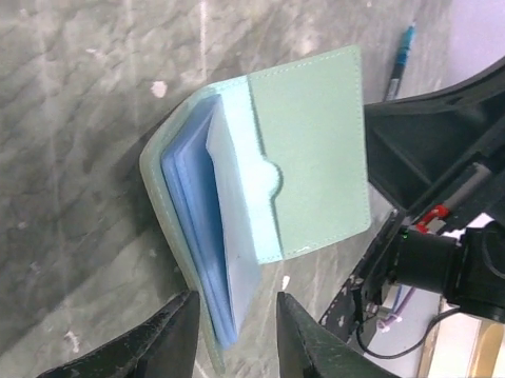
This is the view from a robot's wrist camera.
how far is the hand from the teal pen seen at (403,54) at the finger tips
32.7 centimeters
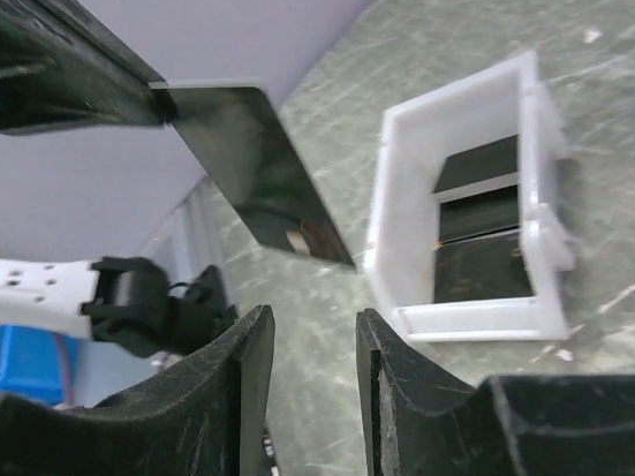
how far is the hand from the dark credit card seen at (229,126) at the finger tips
6.8 centimeters
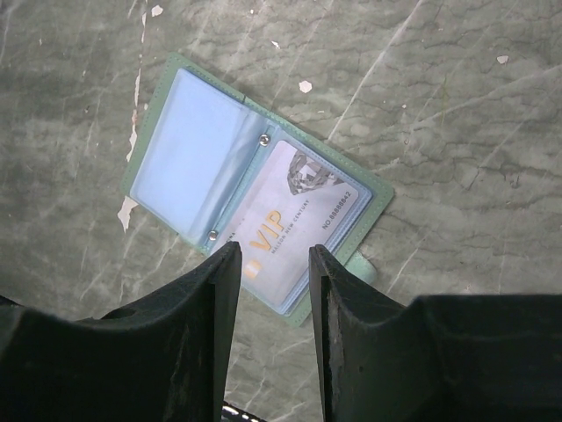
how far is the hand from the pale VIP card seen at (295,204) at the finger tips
5.4 centimeters
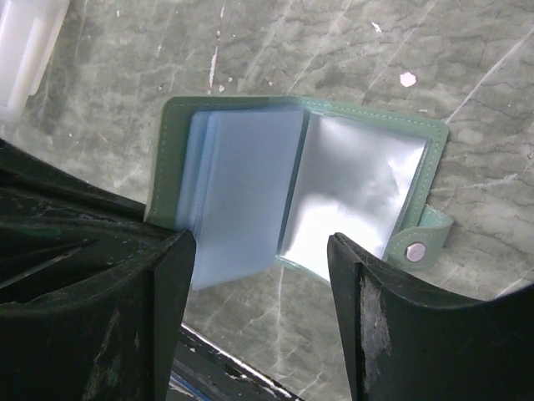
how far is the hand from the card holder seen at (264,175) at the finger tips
2.9 centimeters
